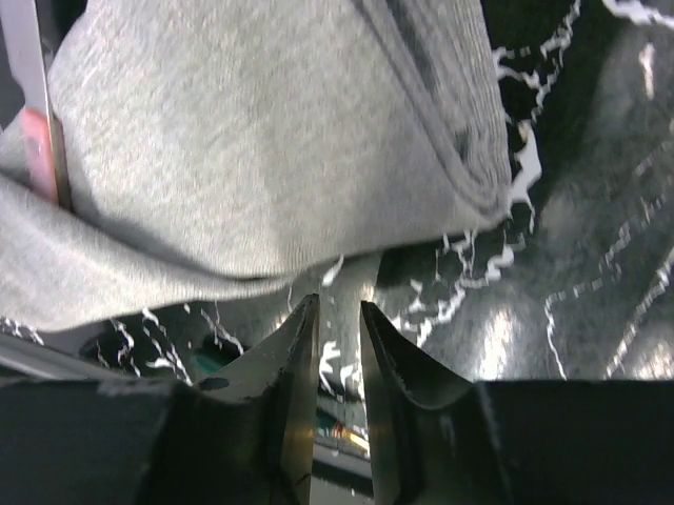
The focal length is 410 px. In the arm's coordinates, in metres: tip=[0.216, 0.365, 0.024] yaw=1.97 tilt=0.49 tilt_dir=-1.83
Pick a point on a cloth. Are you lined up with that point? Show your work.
Cloth: at (254, 142)
Where the gripper would land: (350, 288)
Gap right in the picture ≈ -0.018 m
Gap up in the picture ≈ 0.064 m
Picture right, in the arm's axes = (cos(yaw), sin(yaw)) = (cos(1.97), sin(1.97)) = (-0.389, 0.921)
Picture up, in the arm's axes = (-sin(yaw), cos(yaw)) = (-0.921, -0.389)
Move = gap right × picture right + gap up × picture up = -0.018 × (-0.389, 0.921) + 0.064 × (-0.921, -0.389) = (-0.052, -0.041) m
Target = tip + move = (0.216, 0.365) + (-0.052, -0.041) = (0.164, 0.324) m
Distance to move = √((-0.052)² + (-0.041)²) = 0.066 m
Lined up (within 0.02 m)? 0.066 ≥ 0.02, so no
